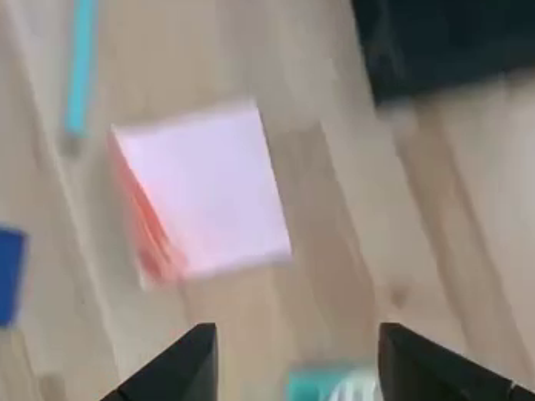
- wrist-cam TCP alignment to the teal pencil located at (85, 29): Left 10.0 centimetres and up 7.6 centimetres
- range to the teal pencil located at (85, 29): 25.0 centimetres
